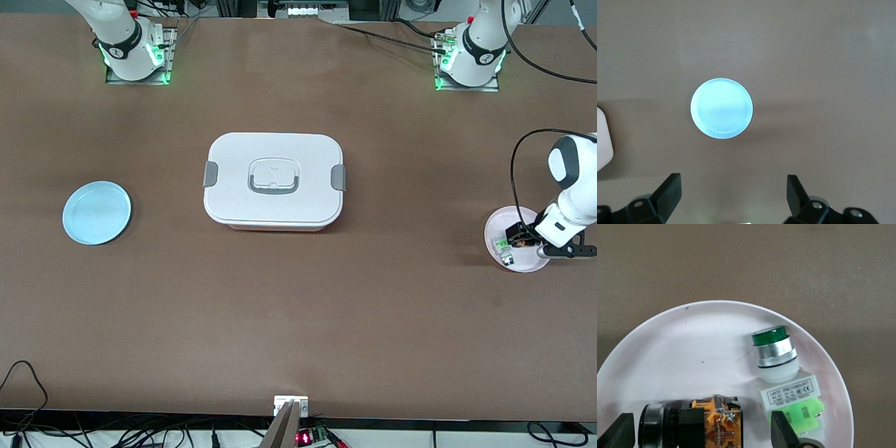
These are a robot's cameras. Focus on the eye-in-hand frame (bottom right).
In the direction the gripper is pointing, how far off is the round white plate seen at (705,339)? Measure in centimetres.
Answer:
~1.1 cm
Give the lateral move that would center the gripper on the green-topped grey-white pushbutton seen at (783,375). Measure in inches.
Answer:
2.0 in to the right
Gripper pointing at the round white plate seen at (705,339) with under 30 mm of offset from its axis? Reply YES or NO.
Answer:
NO
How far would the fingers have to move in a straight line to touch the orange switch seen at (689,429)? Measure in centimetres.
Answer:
~2.0 cm
